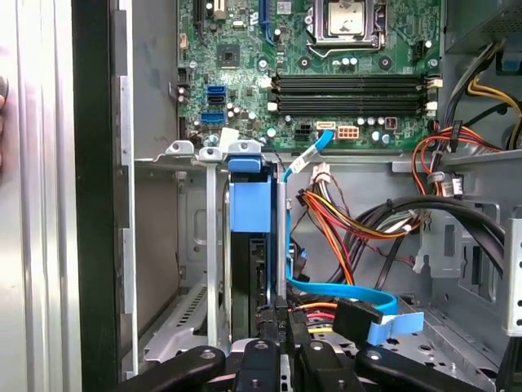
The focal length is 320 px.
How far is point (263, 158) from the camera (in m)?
0.174
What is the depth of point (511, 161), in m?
0.208
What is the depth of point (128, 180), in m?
0.165
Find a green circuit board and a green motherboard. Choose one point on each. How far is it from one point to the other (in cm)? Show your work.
Green circuit board: at (231, 51), depth ≈ 30.9 cm
Green motherboard: at (280, 71), depth ≈ 30.8 cm
Offset across the image ≈ 5.1 cm
Depth offset = 30.9 − 30.8 = 0.1 cm
Total distance = √(offset across the image² + depth offset²) = √(5.1² + 0.1²) = 5.1 cm
